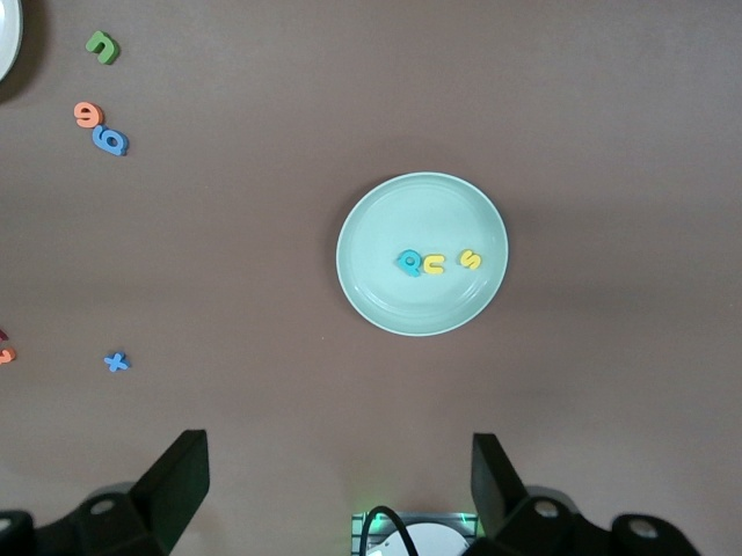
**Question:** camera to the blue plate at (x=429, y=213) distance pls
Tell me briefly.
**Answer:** Looks like 0.518 m.

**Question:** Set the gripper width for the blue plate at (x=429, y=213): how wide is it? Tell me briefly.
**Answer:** Best guess: 0.197 m.

